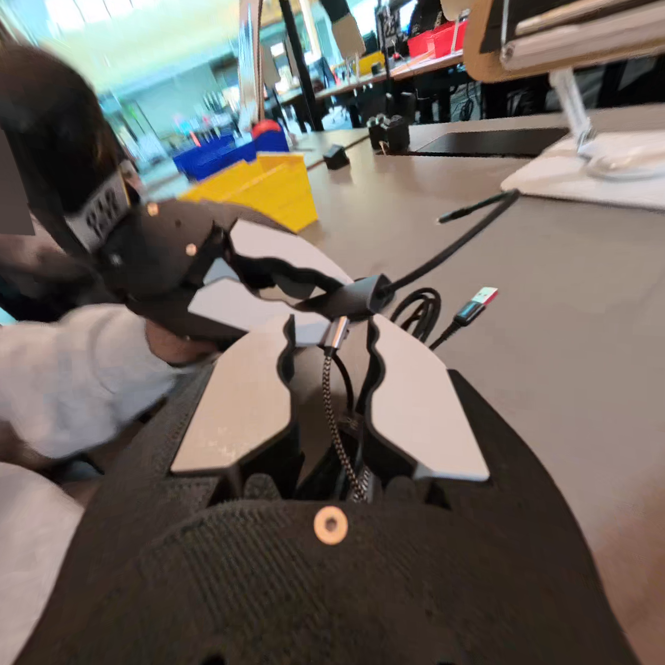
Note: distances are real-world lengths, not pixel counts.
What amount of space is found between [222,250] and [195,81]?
6573 mm

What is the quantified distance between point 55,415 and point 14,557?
0.11 m

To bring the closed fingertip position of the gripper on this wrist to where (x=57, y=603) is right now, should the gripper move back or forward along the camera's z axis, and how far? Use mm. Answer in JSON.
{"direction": "back", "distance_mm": 102}

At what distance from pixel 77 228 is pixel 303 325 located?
4.76 inches

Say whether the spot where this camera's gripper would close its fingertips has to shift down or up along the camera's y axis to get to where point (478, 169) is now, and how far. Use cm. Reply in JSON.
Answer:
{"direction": "up", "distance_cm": 24.8}

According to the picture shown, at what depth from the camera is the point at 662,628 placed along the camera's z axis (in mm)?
106

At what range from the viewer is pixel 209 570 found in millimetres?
45

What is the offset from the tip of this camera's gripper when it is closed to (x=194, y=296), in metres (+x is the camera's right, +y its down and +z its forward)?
(-0.080, -0.014, 0.016)

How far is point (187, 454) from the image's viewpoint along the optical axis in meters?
0.07

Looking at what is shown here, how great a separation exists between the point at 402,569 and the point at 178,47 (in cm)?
684.1

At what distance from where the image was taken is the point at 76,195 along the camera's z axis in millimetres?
126

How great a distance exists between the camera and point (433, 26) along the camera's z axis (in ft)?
7.68

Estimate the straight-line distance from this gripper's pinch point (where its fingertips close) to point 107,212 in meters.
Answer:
0.14

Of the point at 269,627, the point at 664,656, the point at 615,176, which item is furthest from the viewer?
the point at 615,176

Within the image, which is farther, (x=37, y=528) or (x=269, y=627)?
(x=37, y=528)

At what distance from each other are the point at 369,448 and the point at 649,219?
0.35 metres

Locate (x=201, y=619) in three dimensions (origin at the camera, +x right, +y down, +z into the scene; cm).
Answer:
(-1.9, 4.1, 4.0)

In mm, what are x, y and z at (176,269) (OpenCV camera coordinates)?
(-91, -37, 163)

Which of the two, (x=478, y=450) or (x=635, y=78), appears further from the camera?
(x=635, y=78)

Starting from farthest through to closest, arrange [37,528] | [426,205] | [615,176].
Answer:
1. [426,205]
2. [615,176]
3. [37,528]

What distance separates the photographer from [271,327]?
11.5cm

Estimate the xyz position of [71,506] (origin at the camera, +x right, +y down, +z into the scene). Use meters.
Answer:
(-0.211, 0.141, 0.226)

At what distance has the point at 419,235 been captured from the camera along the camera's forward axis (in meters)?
0.36

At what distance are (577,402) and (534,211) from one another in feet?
0.81

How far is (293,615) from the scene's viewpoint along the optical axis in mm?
41

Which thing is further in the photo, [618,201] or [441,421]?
[618,201]

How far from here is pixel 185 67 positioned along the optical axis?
4.60 meters
